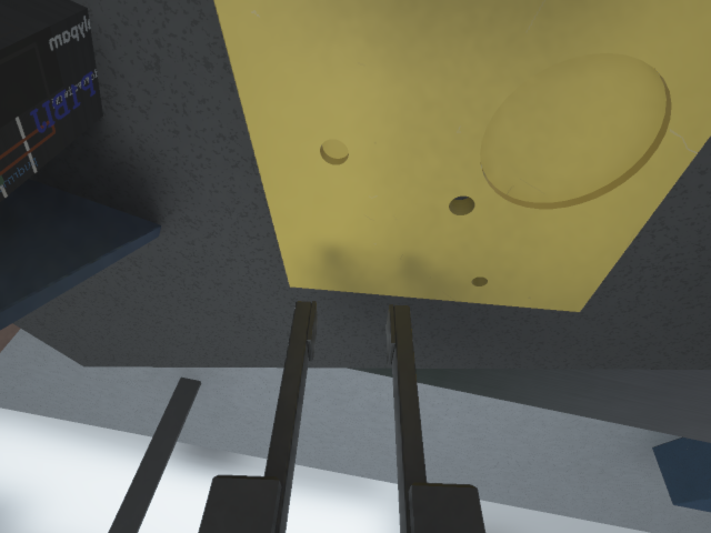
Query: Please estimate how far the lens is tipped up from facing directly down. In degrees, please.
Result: About 49°
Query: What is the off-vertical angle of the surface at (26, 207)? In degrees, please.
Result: About 32°
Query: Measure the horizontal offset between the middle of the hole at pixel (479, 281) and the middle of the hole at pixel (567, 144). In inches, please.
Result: About 2.9 inches
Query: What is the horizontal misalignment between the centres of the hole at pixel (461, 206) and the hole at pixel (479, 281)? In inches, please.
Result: About 1.9 inches
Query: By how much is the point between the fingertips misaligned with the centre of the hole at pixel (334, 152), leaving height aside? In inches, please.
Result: About 1.8 inches
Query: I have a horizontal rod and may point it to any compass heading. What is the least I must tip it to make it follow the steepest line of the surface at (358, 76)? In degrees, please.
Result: About 0°
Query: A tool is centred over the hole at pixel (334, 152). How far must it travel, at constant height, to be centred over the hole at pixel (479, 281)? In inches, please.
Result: About 3.6 inches
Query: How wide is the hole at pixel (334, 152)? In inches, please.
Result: About 0.4 inches
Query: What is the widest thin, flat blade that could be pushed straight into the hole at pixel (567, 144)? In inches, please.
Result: About 2.1 inches
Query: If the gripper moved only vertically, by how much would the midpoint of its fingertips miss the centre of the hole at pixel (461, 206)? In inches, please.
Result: About 1.8 inches
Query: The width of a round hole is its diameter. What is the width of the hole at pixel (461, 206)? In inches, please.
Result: About 0.4 inches
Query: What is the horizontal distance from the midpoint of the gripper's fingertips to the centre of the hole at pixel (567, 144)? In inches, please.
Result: About 3.3 inches
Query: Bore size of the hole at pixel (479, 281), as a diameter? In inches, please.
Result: About 0.3 inches
